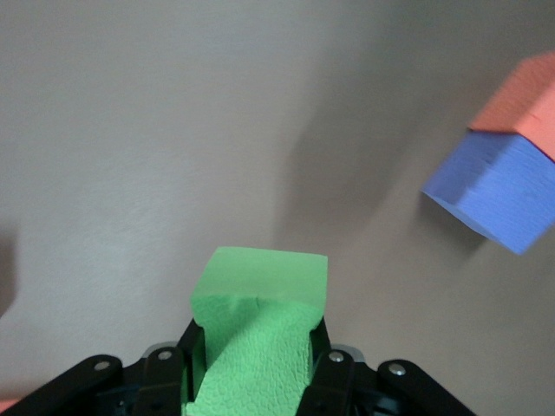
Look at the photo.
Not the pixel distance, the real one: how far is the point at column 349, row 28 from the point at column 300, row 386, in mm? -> 226mm
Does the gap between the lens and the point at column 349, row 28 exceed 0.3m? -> no
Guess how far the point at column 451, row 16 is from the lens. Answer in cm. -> 23.4cm
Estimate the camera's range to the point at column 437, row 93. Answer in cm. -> 25.0cm
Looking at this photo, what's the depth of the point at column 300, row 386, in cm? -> 13.8cm
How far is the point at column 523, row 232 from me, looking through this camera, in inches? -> 8.8in
